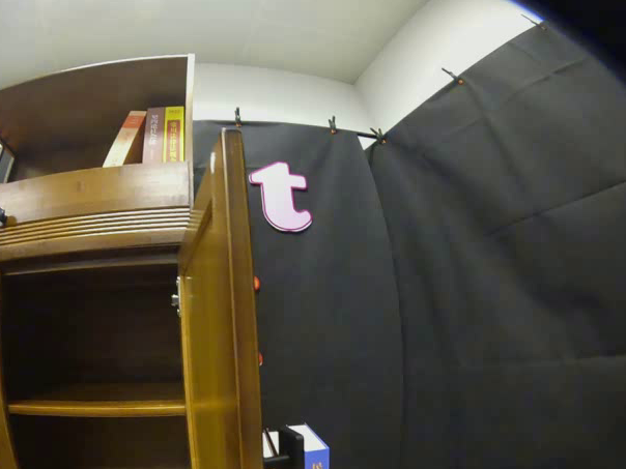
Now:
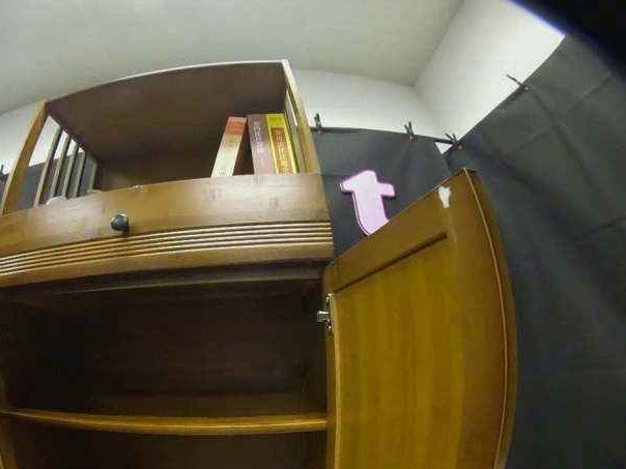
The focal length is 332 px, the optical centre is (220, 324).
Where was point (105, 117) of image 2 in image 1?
[19, 113]
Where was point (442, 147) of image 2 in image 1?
[365, 141]
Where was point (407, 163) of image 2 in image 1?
[325, 156]
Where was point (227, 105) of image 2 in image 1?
[133, 99]
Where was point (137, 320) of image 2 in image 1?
[36, 310]
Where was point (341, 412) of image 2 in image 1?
[191, 397]
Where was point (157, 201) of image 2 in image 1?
[40, 192]
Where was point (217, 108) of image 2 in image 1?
[123, 102]
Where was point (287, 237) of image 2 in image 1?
[149, 223]
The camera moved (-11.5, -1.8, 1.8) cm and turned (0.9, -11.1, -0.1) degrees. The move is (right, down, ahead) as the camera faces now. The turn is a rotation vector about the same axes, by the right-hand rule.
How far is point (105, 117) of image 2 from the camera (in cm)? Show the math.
In image 1: (19, 113)
Lens distortion: too large to triangulate
Estimated depth ≈ 70.8 cm
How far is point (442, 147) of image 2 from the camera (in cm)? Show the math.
In image 1: (365, 141)
Lens distortion: too large to triangulate
Estimated depth ≈ 98.9 cm
